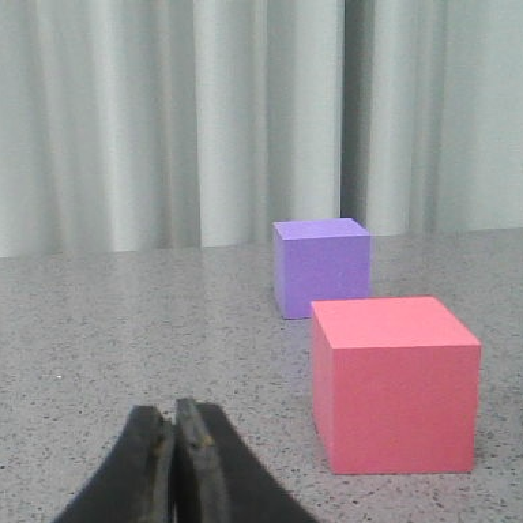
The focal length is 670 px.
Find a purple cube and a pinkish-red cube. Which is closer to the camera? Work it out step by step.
Purple cube: pixel (322, 255), depth ≈ 47.0 cm
Pinkish-red cube: pixel (394, 360), depth ≈ 27.6 cm
Depths: 27.6 < 47.0
Closer: pinkish-red cube
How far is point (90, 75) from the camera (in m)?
0.678
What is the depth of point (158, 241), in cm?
73.9
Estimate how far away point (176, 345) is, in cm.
45.1
